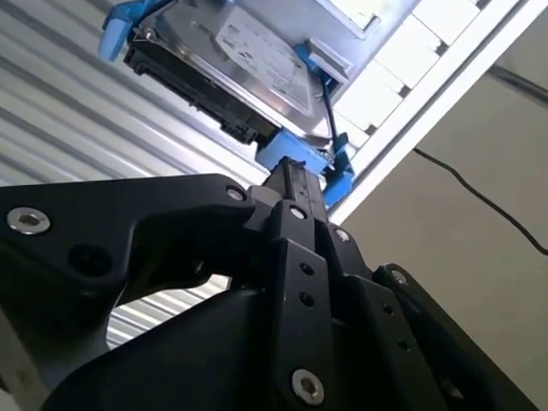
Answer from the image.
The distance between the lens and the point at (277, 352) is 6.8 centimetres.
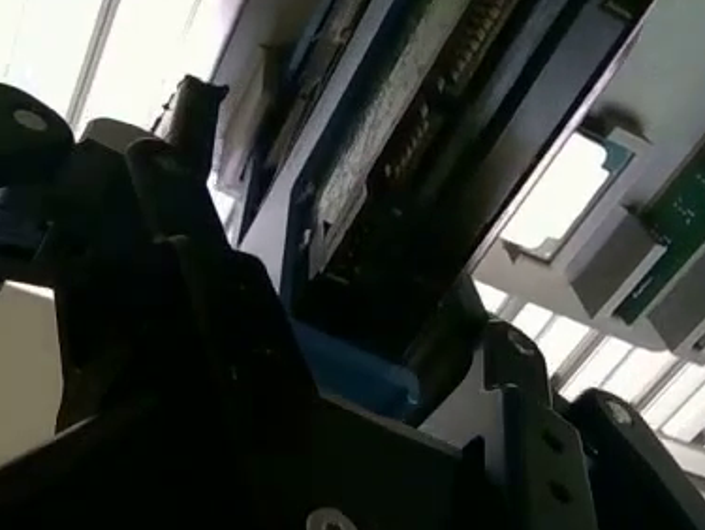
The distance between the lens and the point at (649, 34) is 22.9 centimetres.
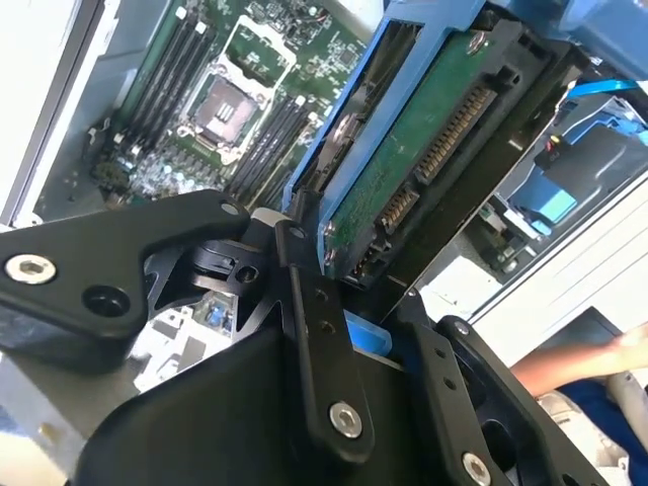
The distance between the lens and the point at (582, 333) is 89.6 centimetres.
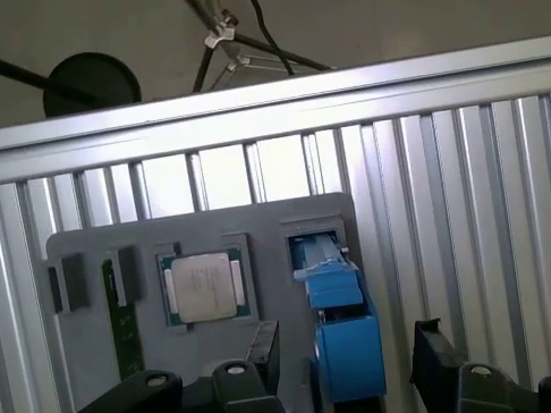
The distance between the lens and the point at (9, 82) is 120.2 centimetres.
